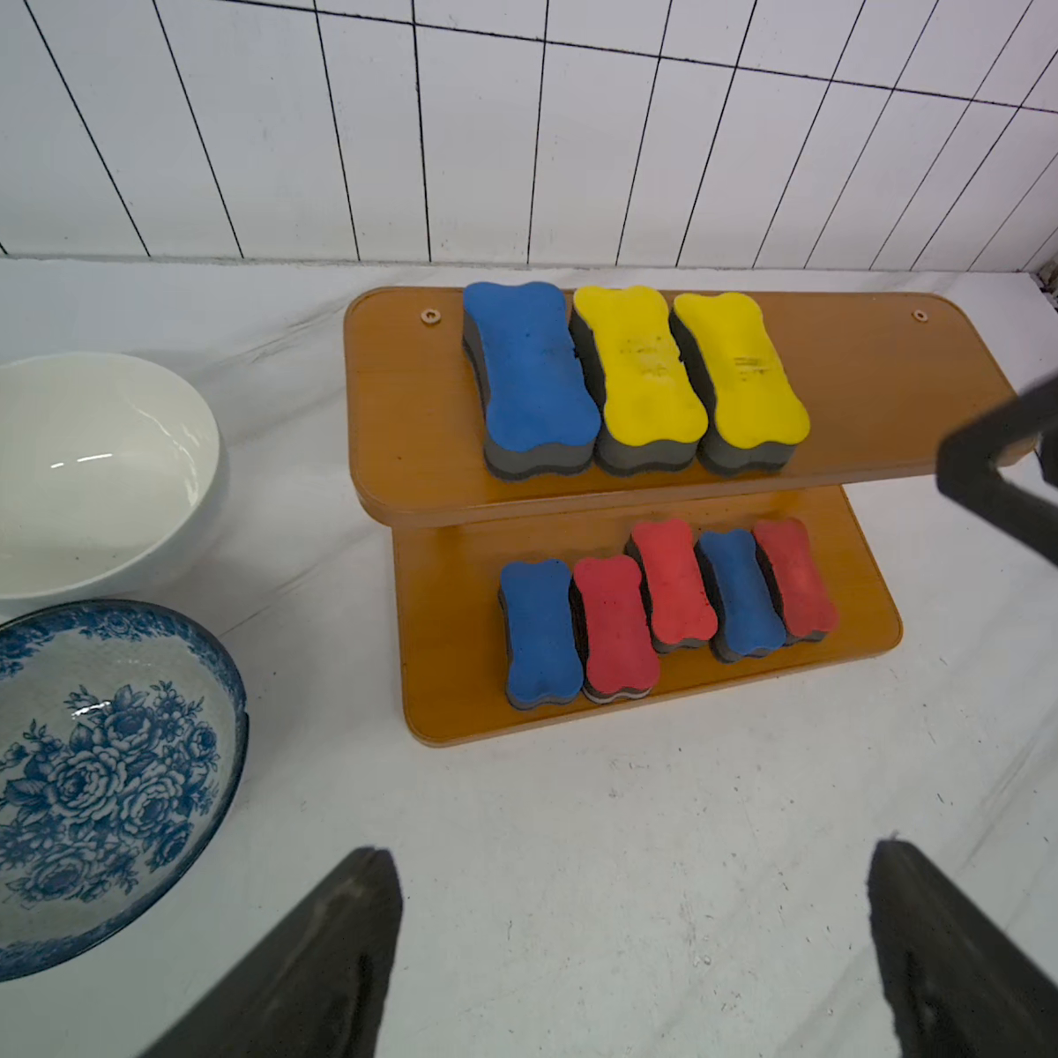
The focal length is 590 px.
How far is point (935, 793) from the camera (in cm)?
33.4
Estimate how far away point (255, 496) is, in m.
0.327
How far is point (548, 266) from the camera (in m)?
0.489
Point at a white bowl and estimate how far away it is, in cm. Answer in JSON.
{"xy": [48, 487], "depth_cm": 28.6}
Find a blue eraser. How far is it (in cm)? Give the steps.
Location: (547, 674)
Edge pixels: (536, 563), (546, 702)
Apparent span = √((546 - 536)² + (702 - 563)²) = 139 px
Real span ≈ 6.8 cm
Distance = focal length × real span / apparent span = 590 × 6.8 / 139 = 28.9 cm
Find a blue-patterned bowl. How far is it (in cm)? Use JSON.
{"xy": [36, 784], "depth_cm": 23.7}
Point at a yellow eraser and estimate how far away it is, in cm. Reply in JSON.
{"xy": [759, 413], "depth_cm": 21.4}
